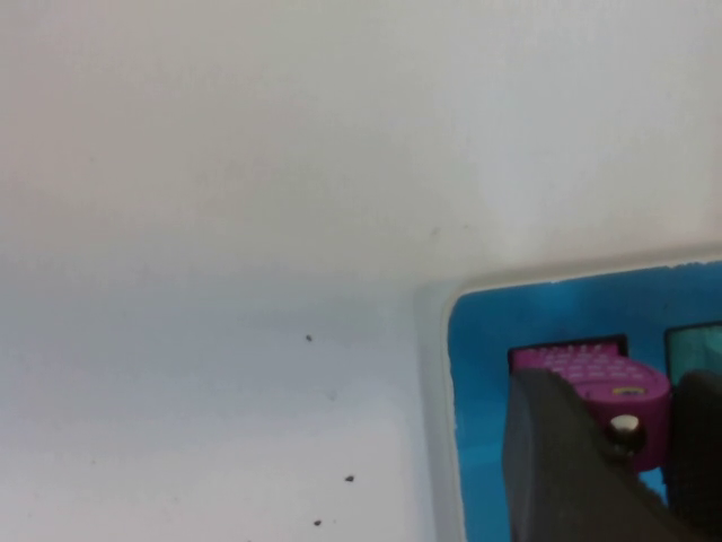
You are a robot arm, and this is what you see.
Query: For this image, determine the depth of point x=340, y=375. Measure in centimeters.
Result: 13.9 cm.
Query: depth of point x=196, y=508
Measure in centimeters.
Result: 14.2 cm.
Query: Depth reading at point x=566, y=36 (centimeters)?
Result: 13.2 cm.
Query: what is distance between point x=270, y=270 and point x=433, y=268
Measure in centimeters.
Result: 3.3 cm.
